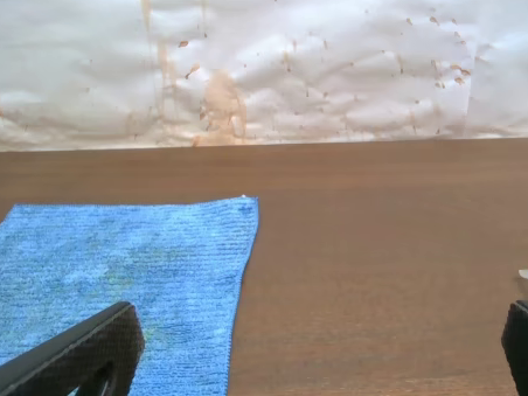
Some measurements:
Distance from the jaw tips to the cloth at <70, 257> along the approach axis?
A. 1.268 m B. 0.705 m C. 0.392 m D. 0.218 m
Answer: D
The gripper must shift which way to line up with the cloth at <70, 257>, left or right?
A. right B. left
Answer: B
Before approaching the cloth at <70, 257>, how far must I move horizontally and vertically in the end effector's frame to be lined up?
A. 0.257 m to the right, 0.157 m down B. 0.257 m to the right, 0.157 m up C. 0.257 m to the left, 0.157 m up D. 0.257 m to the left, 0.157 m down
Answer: D
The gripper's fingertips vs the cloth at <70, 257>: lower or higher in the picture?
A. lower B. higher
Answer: A
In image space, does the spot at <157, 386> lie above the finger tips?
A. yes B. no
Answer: B
